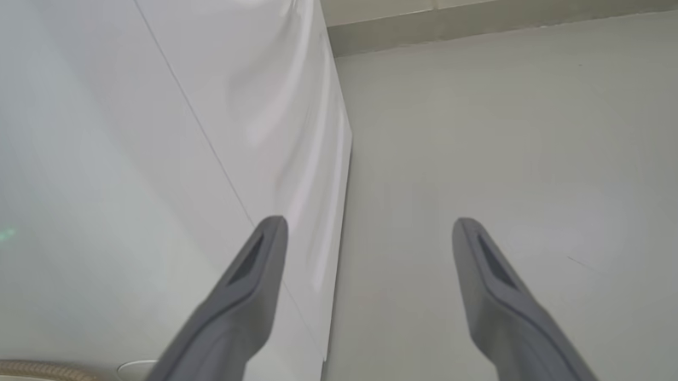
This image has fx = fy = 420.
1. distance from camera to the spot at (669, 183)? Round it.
52 centimetres
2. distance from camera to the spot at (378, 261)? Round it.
53 centimetres
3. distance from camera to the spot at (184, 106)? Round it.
22 centimetres
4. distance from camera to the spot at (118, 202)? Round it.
21 centimetres
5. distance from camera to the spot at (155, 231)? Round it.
22 centimetres
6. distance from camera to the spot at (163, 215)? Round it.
21 centimetres
